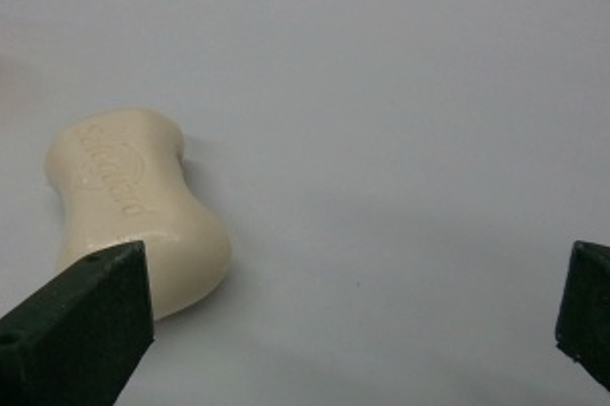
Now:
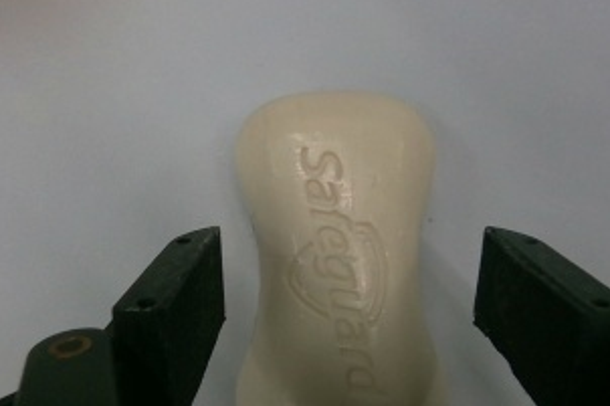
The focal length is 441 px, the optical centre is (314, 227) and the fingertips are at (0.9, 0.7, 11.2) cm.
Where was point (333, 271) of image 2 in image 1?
[103, 169]
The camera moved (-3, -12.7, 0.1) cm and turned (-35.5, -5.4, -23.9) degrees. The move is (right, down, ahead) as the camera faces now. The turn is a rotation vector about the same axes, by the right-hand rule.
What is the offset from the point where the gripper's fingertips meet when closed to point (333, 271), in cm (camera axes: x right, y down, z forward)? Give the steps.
In image 1: (103, 169)
Lens distortion: small
Corrected for the turn = (103, 169) rotated by (35.5, 5.4, 23.9) degrees = (202, -286)
Parallax in y = -286 − 271 = -557 px
Pixels from centre = -286 − 227 = -513 px
Depth = (focal length × move down − pixels from centre × move ahead) ÷ parallax = (441 × (-12.7) − (-513) × 0.1) ÷ (-557) = (-5600.7 − (-51.3)) ÷ (-557) = -5549.4 ÷ (-557) = 10.0 cm
Right of the camera = (x − centre x) × depth ÷ focal length = (333 − 314) × 10.0 ÷ 441 = 0.4 cm
Down from the camera = (y − centre y) × depth ÷ focal length = (271 − 227) × 10.0 ÷ 441 = 1.0 cm
Offset = (right, down, depth) − fingertips = (0.4, 1.0, 10.0) − (0.9, 0.7, 11.2) = (-0.5, 0.3, -1.2) cm
Between the fingers? yes
